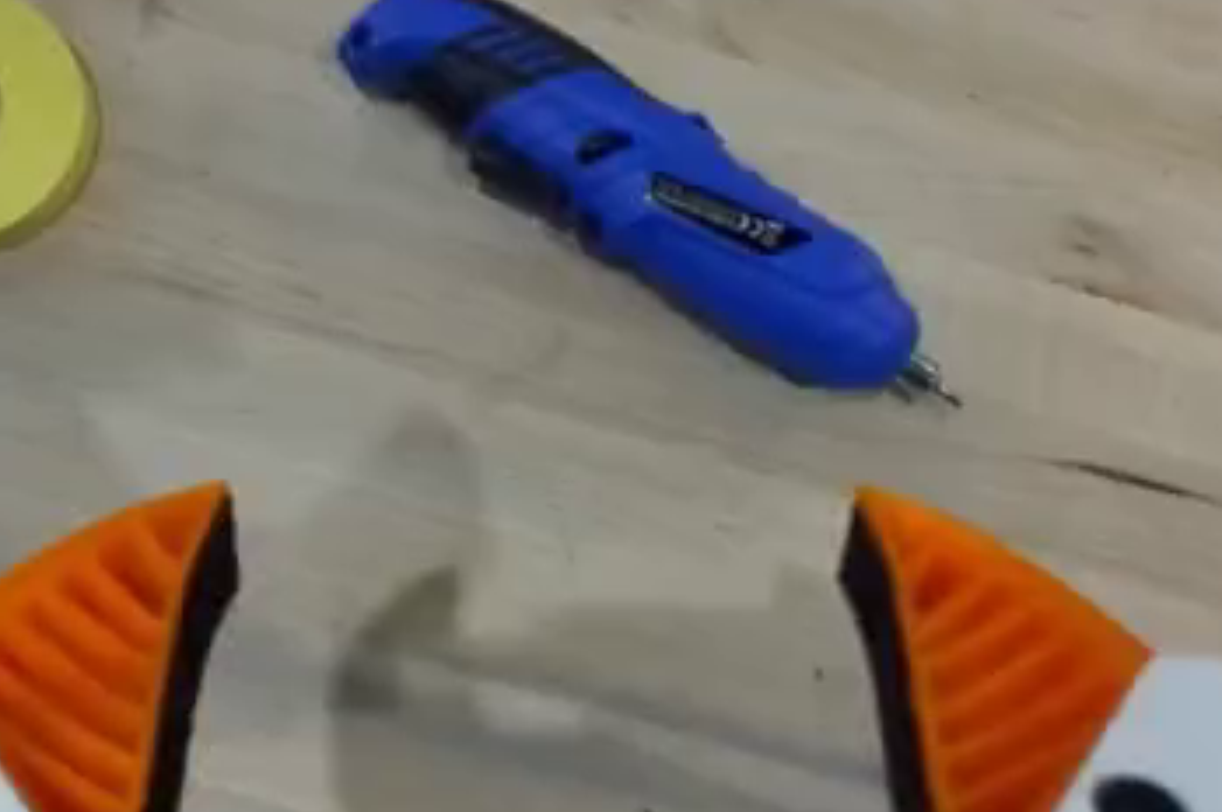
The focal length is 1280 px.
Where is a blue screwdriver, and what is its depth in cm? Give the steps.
Position in the image: (632, 180)
Edges: (610, 264), (703, 120)
Size in the image = sqrt((703 - 610)^2 + (264 - 120)^2) = 171 px
Physical size ≈ 5.4 cm
Depth = focal length * physical size / size in the image = 1280 * 5.4 / 171 = 40.4 cm
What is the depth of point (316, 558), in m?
0.416
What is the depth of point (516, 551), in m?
0.420
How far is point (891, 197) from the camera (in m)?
0.442
